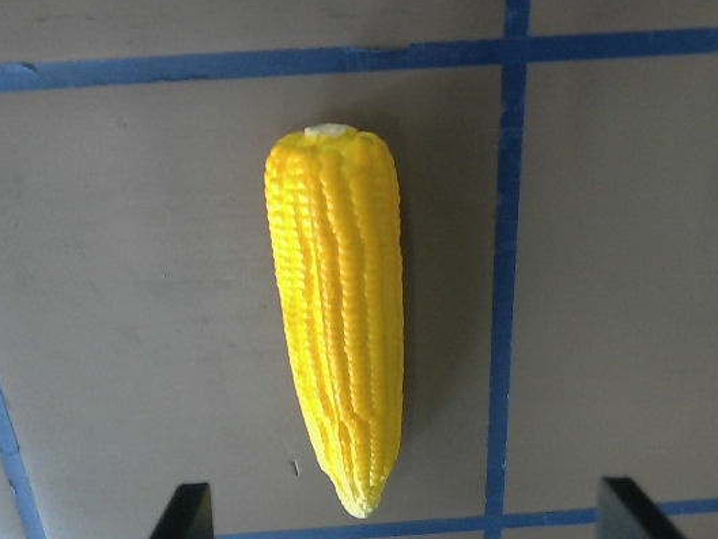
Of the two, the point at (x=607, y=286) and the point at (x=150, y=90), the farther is the point at (x=607, y=286).
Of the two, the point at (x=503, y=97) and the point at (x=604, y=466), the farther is the point at (x=604, y=466).
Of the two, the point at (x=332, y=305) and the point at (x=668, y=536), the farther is the point at (x=332, y=305).
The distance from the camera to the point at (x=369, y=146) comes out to 223 mm.
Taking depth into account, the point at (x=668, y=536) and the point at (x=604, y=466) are 225 mm apart.
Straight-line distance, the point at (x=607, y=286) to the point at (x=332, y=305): 134 mm.
